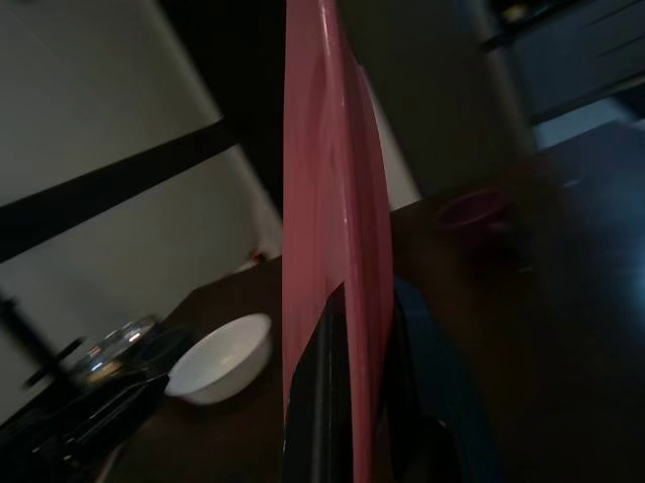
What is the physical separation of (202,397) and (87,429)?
0.903 ft

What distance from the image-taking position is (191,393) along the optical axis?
524 mm

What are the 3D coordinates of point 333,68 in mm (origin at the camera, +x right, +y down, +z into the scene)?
(2, -30, 73)

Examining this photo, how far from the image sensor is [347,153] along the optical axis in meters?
0.069

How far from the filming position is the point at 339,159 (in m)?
0.070

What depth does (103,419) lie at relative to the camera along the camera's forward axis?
0.261 m

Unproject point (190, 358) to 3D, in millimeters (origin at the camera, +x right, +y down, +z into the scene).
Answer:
(-191, 180, 602)

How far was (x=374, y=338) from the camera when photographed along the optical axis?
0.234 ft

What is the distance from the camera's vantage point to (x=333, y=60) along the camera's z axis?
73mm

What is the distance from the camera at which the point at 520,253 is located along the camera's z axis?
1.606 ft

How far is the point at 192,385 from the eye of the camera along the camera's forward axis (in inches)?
21.84

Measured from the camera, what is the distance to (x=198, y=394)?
51.8 cm

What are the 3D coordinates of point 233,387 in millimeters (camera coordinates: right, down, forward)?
(-110, 189, 512)
